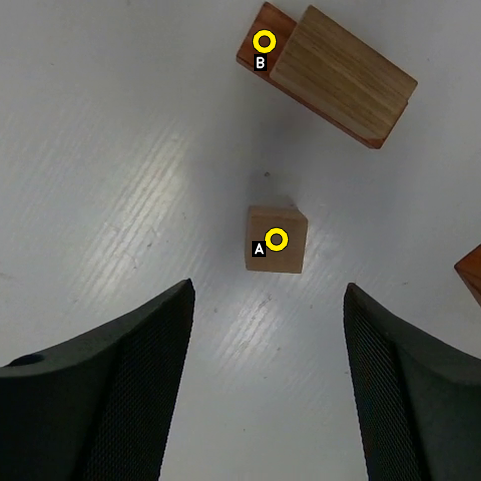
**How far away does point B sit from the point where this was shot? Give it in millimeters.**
About 191 mm.

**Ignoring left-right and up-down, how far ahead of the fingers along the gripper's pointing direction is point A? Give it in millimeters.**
About 49 mm.

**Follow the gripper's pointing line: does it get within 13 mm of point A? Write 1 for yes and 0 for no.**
0

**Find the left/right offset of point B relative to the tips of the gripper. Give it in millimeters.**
Left 5 mm.

